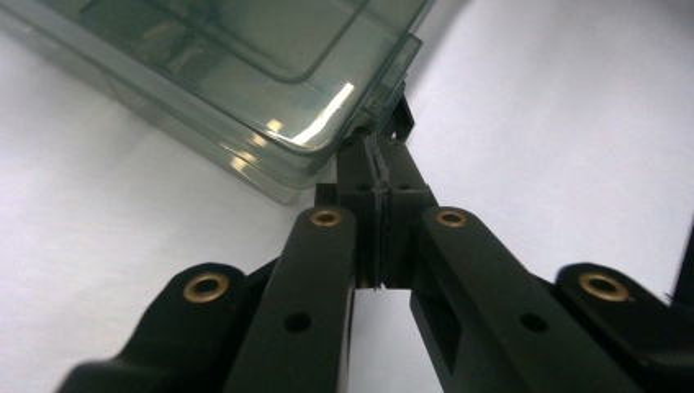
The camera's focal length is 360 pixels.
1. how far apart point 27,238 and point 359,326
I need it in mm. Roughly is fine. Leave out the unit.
101
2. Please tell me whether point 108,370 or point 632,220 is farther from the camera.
point 632,220
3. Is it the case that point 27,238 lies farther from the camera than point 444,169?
No.
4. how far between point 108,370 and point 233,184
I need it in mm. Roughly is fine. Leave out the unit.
79
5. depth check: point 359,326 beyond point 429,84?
No.
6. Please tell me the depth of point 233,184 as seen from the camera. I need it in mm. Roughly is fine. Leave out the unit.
119
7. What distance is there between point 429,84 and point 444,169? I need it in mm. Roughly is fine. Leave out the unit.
39
